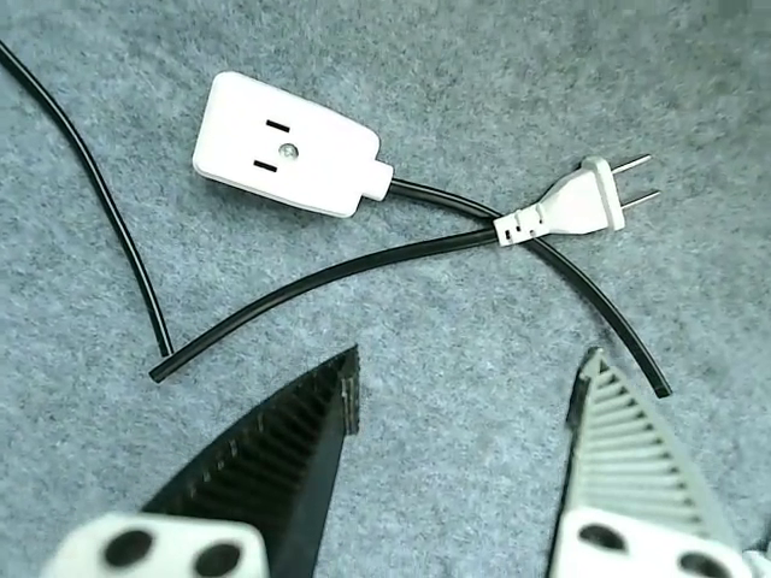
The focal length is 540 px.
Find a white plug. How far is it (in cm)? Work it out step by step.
Pixel: (577, 202)
Endpoints: (570, 173), (579, 234)
Size in pixels = √((579 - 570)² + (234 - 173)²) = 62 px
Physical size ≈ 1.9 cm
Distance from the camera = focal length × physical size / size in pixels = 540 × 1.9 / 62 = 16.5 cm
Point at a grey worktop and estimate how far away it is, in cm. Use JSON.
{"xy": [481, 71], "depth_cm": 16.6}
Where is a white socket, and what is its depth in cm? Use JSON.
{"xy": [289, 145], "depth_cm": 15.3}
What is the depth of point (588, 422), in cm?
10.3
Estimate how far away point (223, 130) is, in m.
0.147
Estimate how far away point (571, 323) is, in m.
0.195
